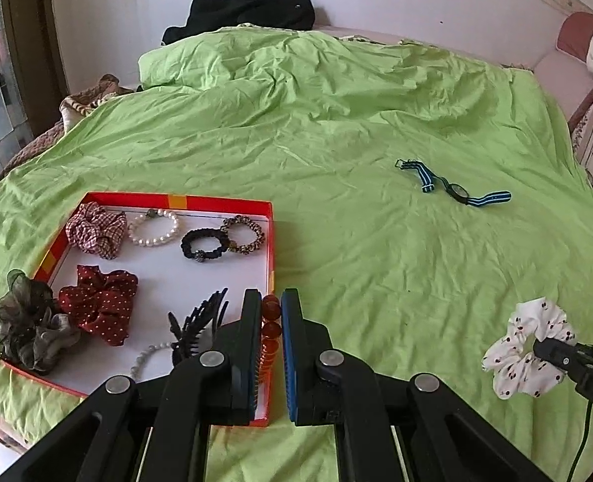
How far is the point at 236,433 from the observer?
208 millimetres

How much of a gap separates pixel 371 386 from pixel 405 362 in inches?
9.19

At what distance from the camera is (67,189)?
371 mm

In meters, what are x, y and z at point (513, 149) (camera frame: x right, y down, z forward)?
(0.483, -0.187, 0.527)

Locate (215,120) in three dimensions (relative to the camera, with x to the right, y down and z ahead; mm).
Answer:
(-157, -236, 554)

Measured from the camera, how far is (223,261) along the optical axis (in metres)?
0.34

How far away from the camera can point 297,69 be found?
0.58 metres

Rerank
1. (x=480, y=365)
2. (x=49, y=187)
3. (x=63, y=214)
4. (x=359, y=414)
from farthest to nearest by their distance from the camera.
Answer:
(x=49, y=187) > (x=63, y=214) > (x=480, y=365) > (x=359, y=414)

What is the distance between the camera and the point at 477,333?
0.29 meters

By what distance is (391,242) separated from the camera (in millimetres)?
384

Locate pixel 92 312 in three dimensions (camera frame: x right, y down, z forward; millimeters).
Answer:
(-177, 67, 221)

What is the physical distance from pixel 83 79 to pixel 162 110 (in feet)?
2.56

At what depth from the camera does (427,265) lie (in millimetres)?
365

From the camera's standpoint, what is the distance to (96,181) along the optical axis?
1.320ft

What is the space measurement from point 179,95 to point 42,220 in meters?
0.41

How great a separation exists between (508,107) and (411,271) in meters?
0.53

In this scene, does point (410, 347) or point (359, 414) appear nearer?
point (359, 414)

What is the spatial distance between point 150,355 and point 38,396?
133 mm

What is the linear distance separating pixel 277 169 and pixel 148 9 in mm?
836

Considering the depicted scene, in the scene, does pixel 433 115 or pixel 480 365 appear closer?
pixel 480 365

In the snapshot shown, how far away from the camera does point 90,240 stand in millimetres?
285

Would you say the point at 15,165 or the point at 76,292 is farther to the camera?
the point at 15,165

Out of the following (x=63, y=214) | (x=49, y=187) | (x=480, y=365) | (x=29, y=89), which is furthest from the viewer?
(x=29, y=89)
